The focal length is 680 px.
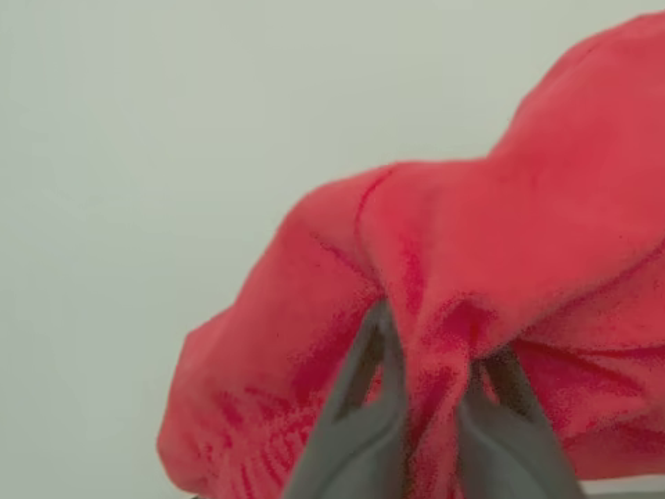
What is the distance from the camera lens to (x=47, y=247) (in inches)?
20.80

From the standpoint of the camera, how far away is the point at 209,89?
0.538 m

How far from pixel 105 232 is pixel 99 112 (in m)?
0.094

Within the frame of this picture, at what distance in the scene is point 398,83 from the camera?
24.72 inches

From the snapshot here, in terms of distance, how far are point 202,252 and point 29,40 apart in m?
0.213

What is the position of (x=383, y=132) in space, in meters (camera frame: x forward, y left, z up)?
(0.645, -0.049, 0.112)

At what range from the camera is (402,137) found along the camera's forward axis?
2.169 ft

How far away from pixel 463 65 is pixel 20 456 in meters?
0.522

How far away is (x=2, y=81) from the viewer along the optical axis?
0.462 meters

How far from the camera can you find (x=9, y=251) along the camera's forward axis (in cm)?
51.5

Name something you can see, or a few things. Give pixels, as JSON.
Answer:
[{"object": "garment", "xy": [621, 160]}]

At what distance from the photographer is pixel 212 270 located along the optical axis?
614 millimetres

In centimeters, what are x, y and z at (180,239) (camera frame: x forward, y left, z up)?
(58.4, 12.2, 0.9)

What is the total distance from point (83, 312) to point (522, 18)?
49.4 cm

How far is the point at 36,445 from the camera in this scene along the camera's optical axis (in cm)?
59.8
